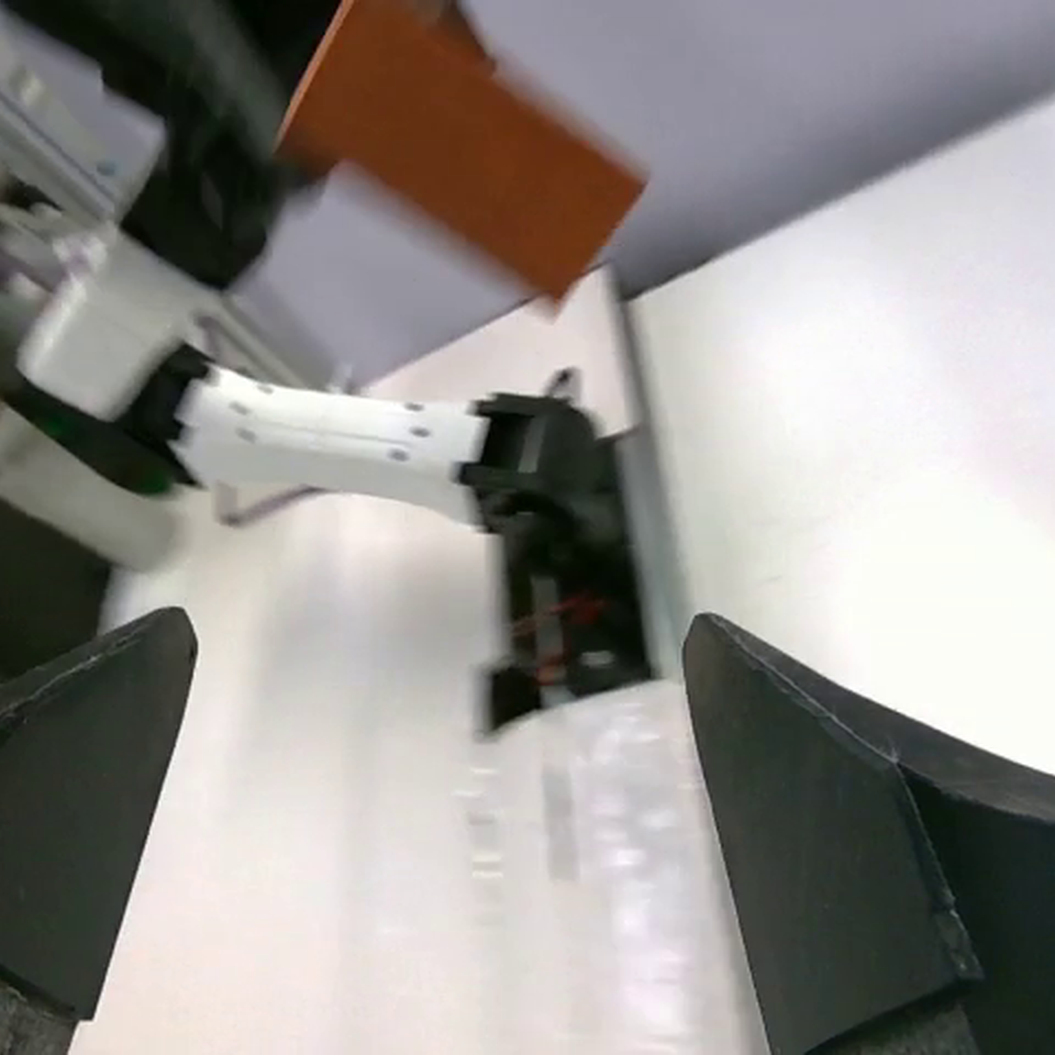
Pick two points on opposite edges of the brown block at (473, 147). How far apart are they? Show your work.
Actual span ≈ 5.8 cm
Edges: (312, 59), (616, 226)
Apparent span = √((616 − 312)² + (226 − 59)²) = 347 px
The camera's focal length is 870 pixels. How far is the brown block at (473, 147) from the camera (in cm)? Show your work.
Depth = focal length × actual span ÷ apparent span = 870 × 5.8 ÷ 347 = 14.5 cm
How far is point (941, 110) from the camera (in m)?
0.664
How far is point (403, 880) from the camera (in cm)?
57.1
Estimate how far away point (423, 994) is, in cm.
52.2
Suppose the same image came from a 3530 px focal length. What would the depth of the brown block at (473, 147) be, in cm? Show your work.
Depth = focal length × actual span ÷ apparent span = 3530 × 5.8 ÷ 347 = 59.0 cm
